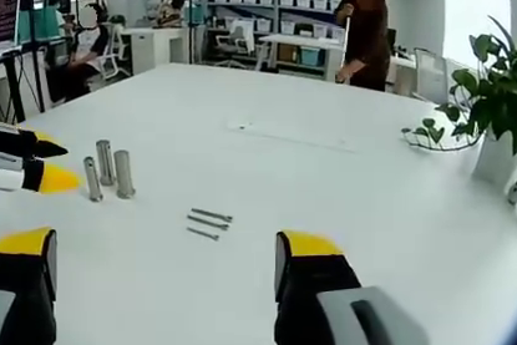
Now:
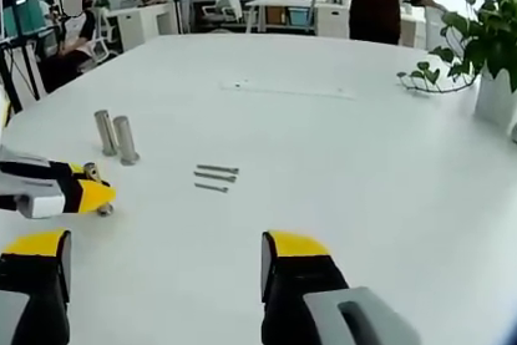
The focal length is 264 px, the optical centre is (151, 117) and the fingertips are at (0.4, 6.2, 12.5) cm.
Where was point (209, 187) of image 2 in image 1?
[201, 233]
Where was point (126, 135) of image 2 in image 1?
[125, 168]
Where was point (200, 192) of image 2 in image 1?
[192, 236]
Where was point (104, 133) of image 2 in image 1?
[103, 163]
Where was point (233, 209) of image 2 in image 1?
[224, 258]
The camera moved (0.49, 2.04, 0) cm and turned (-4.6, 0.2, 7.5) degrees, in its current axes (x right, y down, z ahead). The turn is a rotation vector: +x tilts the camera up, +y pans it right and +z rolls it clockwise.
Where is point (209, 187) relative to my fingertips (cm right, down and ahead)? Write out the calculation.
Same point in image 1: (201, 233)
Lens distortion: too large to triangulate
Depth by eye ~ 28.5 cm
Right of the camera ~ 6.6 cm
Down from the camera ~ 7.8 cm
Offset = (right, down, depth) - fingertips = (6.6, 7.8, 28.5) - (0.4, 6.2, 12.5) = (6.2, 1.6, 16.0) cm
Between the fingers? no
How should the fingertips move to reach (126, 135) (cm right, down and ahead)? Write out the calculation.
Same point in image 1: (125, 168)
Lens distortion: too large to triangulate
Depth by eye ~ 33.2 cm
Right of the camera = (x - centre x) * depth / focal length = (126 - 151) * 33.2 / 264 = -3.1 cm
Down from the camera = (y - centre y) * depth / focal length = (135 - 117) * 33.2 / 264 = 2.3 cm
Offset = (right, down, depth) - fingertips = (-3.1, 2.3, 33.2) - (0.4, 6.2, 12.5) = (-3.5, -3.9, 20.7) cm
Between the fingers? no
